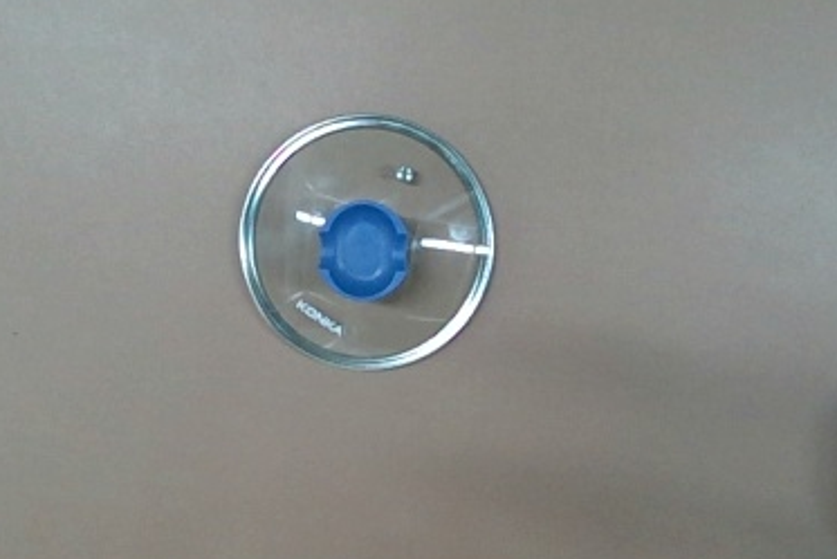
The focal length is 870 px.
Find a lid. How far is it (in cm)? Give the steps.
Location: (366, 227)
Edges: (366, 115), (366, 369)
Apparent size = 369 - 115 = 254 px
Physical size: about 17.1 cm
Distance = focal length * physical size / apparent size = 870 * 17.1 / 254 = 58.6 cm
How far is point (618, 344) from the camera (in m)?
0.607
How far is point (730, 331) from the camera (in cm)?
60.4
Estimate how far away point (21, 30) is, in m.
0.569
